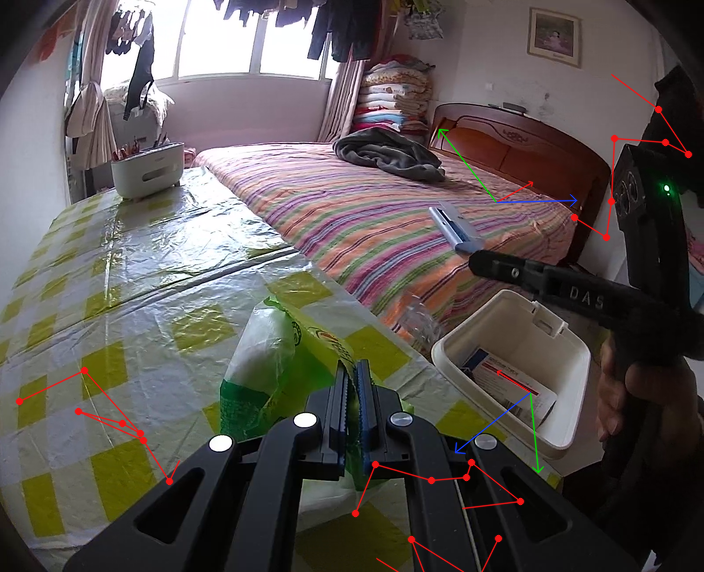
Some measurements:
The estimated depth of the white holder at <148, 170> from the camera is 0.457 m.
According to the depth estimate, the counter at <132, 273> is 0.271 m from the camera.
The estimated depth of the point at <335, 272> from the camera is 0.370 m.
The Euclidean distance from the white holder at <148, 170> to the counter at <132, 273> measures 0.389 m.
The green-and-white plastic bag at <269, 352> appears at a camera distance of 0.118 m.
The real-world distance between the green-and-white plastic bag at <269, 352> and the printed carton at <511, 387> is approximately 0.326 m.
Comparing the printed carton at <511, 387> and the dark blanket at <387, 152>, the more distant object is the dark blanket.
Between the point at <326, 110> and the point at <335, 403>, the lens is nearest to the point at <335, 403>.
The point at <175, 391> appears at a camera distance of 0.168 m.
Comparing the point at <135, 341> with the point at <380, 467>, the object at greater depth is the point at <135, 341>.
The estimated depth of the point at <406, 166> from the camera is 0.836 m.
